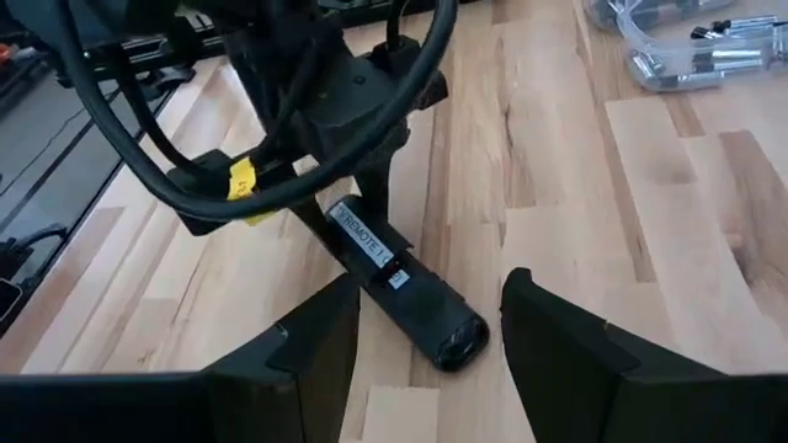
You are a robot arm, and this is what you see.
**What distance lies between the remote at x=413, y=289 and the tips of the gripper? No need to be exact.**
15 centimetres

